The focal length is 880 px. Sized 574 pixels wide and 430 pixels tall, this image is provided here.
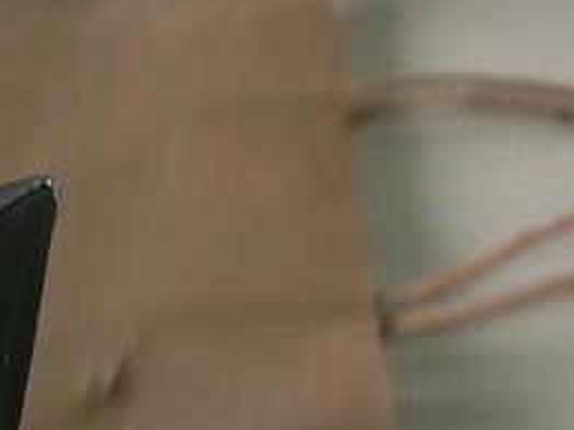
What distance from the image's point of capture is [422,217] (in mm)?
227

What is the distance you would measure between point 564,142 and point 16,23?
166mm

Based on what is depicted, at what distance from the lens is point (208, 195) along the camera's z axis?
8.99 inches

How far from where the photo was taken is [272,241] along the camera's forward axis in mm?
213

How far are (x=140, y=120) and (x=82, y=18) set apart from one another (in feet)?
0.162

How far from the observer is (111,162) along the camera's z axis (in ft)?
0.779

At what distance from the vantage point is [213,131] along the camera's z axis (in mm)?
243

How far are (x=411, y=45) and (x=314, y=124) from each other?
5.1cm

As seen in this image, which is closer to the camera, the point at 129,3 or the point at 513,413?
the point at 513,413

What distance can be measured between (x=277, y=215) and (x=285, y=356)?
0.150 feet

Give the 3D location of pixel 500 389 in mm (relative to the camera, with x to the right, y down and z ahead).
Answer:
(46, 38, 191)

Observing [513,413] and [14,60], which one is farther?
[14,60]

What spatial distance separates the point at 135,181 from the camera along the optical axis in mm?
233

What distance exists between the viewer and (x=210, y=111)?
0.248 m

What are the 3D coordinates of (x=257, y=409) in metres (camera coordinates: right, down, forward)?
(-0.006, 0.039, 0.176)

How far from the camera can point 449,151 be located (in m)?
0.238
